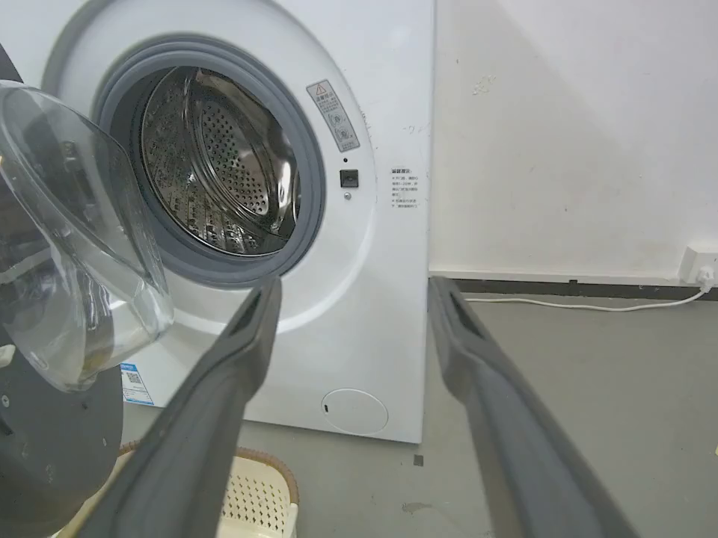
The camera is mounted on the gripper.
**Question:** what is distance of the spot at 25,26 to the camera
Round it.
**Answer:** Estimated at 0.42 m.

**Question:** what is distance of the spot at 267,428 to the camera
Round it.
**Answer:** Estimated at 0.70 m.

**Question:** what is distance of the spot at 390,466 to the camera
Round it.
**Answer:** Estimated at 0.63 m.

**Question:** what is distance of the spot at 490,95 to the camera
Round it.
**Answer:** Estimated at 0.83 m.

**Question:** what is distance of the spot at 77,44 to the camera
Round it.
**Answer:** Estimated at 0.43 m.

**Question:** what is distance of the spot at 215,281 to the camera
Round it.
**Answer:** Estimated at 0.56 m.

